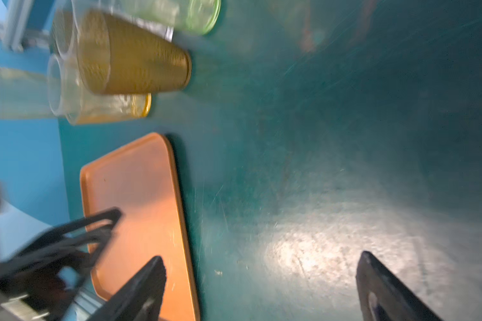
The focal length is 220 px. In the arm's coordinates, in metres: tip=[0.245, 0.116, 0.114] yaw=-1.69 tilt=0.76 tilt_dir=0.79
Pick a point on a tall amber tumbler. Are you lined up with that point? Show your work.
Tall amber tumbler: pixel (129, 61)
Going straight down, the gripper lands at: (328, 204)
Gap right in the picture ≈ -0.162 m
Gap up in the picture ≈ 0.120 m
Picture right, in the arm's axes = (cos(yaw), sin(yaw)) = (cos(-1.69), sin(-1.69)) = (-0.119, -0.993)
Picture up, in the arm's axes = (-sin(yaw), cos(yaw)) = (0.993, -0.119)
Move = gap right × picture right + gap up × picture up = -0.162 × (-0.119, -0.993) + 0.120 × (0.993, -0.119) = (0.138, 0.147) m
Target = tip + move = (0.245, 0.116) + (0.138, 0.147) = (0.383, 0.263) m
Length of the move = √(0.138² + 0.147²) = 0.202 m
Lined up (within 0.02 m)? 0.202 ≥ 0.02, so no
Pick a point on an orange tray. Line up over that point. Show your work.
Orange tray: pixel (129, 180)
Going straight down, the gripper lands at: (328, 204)
Gap right in the picture ≈ -0.351 m
Gap up in the picture ≈ -0.020 m (measured in the arm's xy plane; from this camera angle, the point appears above the landing spot)
Picture right, in the arm's axes = (cos(yaw), sin(yaw)) = (cos(-1.69), sin(-1.69)) = (-0.119, -0.993)
Picture up, in the arm's axes = (-sin(yaw), cos(yaw)) = (0.993, -0.119)
Move = gap right × picture right + gap up × picture up = -0.351 × (-0.119, -0.993) + (-0.020) × (0.993, -0.119) = (0.022, 0.351) m
Target = tip + move = (0.245, 0.116) + (0.022, 0.351) = (0.267, 0.467) m
Length of the move = √(0.022² + 0.351²) = 0.352 m
Lined up already (within 0.02 m)? 0.352 ≥ 0.02, so no
